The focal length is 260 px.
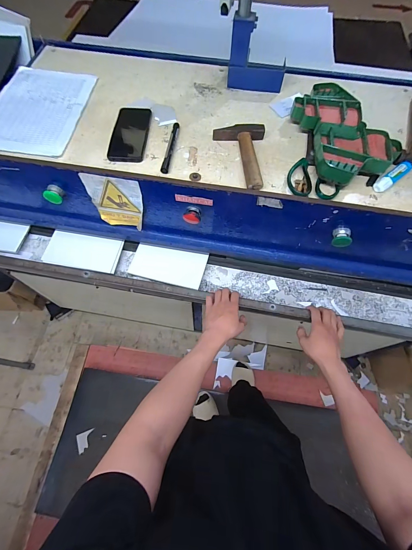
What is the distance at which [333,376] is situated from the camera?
0.525m

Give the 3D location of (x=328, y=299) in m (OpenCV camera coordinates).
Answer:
(0.329, 0.065, 0.712)

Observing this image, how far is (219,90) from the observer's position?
26.13 inches

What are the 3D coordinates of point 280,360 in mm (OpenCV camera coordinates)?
(446, 510, 1574)

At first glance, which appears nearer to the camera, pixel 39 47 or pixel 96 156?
pixel 96 156

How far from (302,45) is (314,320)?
1.493m

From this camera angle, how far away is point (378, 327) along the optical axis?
0.653 meters

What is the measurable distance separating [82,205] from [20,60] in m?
0.477

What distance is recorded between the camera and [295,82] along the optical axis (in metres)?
0.659

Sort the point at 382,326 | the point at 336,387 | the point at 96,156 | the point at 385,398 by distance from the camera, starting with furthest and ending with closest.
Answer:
the point at 385,398 → the point at 382,326 → the point at 96,156 → the point at 336,387

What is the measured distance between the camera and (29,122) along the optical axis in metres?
0.611

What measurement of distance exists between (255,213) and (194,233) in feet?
0.606

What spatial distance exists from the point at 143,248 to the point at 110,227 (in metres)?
0.500

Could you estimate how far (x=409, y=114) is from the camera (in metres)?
0.623

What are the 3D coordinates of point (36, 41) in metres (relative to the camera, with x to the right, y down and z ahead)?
(-0.473, -0.651, 0.737)

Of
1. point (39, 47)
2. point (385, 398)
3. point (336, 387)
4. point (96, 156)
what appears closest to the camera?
point (336, 387)

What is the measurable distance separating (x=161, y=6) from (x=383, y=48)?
4.046ft

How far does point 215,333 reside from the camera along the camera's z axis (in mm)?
571

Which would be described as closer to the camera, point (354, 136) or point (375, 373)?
point (354, 136)

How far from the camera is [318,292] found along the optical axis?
0.720m

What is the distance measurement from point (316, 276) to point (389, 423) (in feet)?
4.276

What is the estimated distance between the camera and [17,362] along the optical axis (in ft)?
5.066

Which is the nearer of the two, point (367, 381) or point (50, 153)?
point (50, 153)
